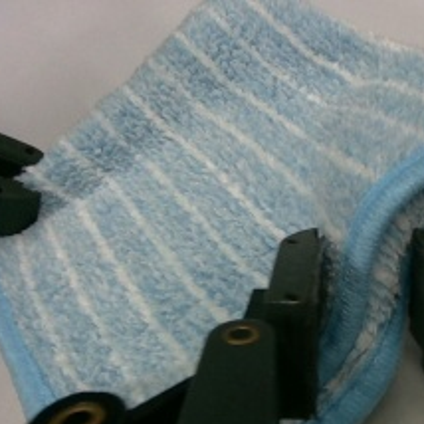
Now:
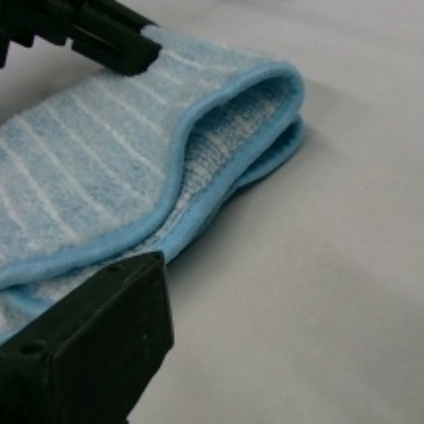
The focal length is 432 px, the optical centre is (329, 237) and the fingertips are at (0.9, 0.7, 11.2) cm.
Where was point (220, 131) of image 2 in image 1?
[410, 207]
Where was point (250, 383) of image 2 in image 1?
out of view
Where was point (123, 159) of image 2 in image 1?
[246, 228]
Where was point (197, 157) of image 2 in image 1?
[380, 255]
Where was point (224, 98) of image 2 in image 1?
out of view
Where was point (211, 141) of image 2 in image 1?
[397, 225]
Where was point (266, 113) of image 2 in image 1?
out of view
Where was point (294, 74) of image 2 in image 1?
out of view
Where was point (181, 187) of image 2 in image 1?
[364, 311]
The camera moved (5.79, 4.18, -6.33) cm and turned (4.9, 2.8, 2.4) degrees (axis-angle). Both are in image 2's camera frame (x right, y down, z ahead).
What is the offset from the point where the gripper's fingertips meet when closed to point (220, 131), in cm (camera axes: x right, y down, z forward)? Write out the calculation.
Match in image 1: (410, 207)
Lens distortion: small
With the camera's turn undone = (410, 207) rotated by (-4.9, -2.8, -2.4) degrees = (388, 241)
Disparity in x = 388 - 220 = 168 px
Pixels from centre = 388 - 329 = 59 px
Depth = (focal length · move right - pixels from centre · move ahead) / disparity = (432 · 5.79 - 59 · (-6.33)) / 168 = (2501.28 - (-373.47)) / 168 = 2874.75 / 168 = 17.1 cm
Right of the camera = (x - centre x) · depth / focal length = (220 - 329) · 17.1 / 432 = -4.3 cm
Down from the camera = (y - centre y) · depth / focal length = (131 - 237) · 17.1 / 432 = -4.2 cm
From the fingertips = (right, down, depth) - fingertips = (-4.3, -4.2, 17.1) - (0.9, 0.7, 11.2) = (-5.2, -4.9, 5.9) cm
Would the fingertips close on that exact spot? no
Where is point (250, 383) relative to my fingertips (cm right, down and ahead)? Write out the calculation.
Match in image 1: out of view, so can't triangulate
Depth ≈ 13.8 cm
Right of the camera = (x - centre x) · depth / focal length = (250 - 329) · 13.8 / 432 = -2.5 cm
Down from the camera = (y - centre y) · depth / focal length = (383 - 237) · 13.8 / 432 = 4.7 cm
From the fingertips = (right, down, depth) - fingertips = (-2.5, 4.7, 13.8) - (0.9, 0.7, 11.2) = (-3.4, 4.0, 2.6) cm
Would the fingertips close on that exact spot? no
